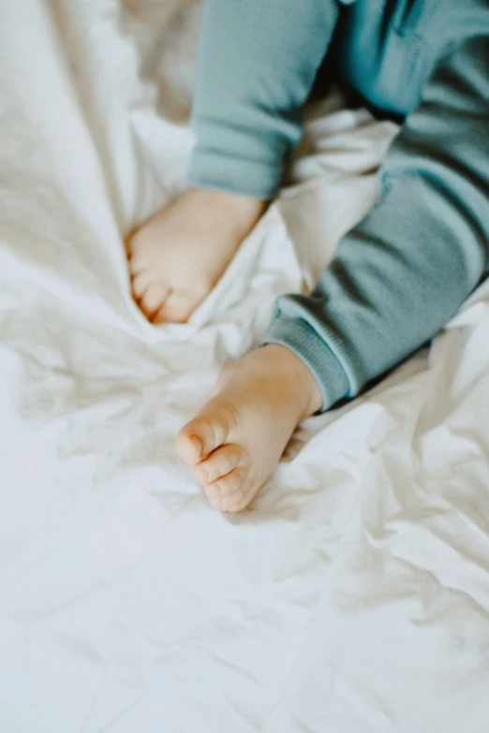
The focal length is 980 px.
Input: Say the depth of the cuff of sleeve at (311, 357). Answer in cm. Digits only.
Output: 54.4
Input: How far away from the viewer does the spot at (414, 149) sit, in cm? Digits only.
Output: 58.2
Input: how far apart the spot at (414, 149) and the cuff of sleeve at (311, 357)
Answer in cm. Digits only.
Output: 14.5
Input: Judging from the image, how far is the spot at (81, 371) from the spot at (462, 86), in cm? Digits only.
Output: 29.0
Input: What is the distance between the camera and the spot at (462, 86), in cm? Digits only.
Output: 60.0
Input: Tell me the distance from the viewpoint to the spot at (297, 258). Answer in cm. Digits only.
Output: 58.7
